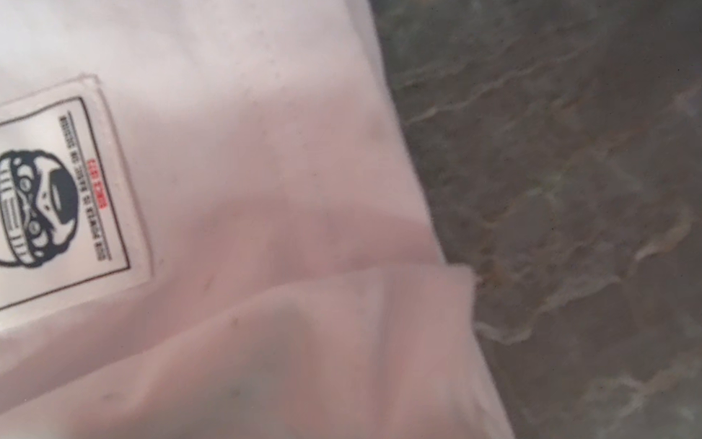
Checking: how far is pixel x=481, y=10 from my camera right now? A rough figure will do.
4 inches
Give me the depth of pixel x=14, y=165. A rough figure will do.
3 inches
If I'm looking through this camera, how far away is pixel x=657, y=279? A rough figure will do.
5 inches
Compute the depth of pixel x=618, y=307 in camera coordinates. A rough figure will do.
4 inches
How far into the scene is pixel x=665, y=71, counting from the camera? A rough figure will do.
5 inches
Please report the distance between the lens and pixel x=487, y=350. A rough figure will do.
4 inches
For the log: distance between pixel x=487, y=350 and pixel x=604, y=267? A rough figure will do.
1 inch
